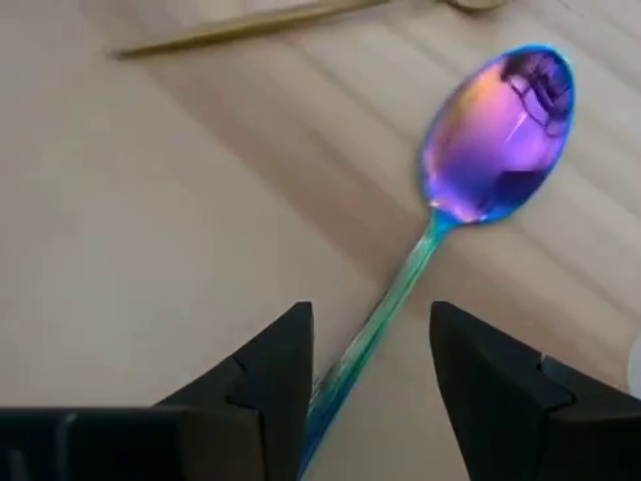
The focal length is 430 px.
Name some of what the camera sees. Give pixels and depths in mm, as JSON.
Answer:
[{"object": "iridescent purple-blue spoon", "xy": [501, 114], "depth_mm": 145}]

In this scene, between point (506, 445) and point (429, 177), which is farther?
point (429, 177)

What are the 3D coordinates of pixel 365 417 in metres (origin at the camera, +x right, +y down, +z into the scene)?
(0.013, 0.051, 0.124)

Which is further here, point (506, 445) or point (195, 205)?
point (195, 205)

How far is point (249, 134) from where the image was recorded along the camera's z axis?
0.158 metres

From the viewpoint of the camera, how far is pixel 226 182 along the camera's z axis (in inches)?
5.91

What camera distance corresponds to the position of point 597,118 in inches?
6.92

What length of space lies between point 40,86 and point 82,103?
1.7 cm

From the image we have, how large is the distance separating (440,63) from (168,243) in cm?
13.0

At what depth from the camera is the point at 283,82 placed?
0.169 meters

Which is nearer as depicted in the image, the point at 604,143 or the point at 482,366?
the point at 482,366

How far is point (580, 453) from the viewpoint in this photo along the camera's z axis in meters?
0.051

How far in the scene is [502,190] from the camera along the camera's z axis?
142mm

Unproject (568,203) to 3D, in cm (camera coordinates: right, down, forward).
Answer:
(9.4, -1.4, 15.8)

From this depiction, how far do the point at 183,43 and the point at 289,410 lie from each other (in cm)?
15.2

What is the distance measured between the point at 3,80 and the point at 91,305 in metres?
0.094

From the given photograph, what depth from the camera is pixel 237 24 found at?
17.6cm

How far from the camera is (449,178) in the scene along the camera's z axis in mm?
144
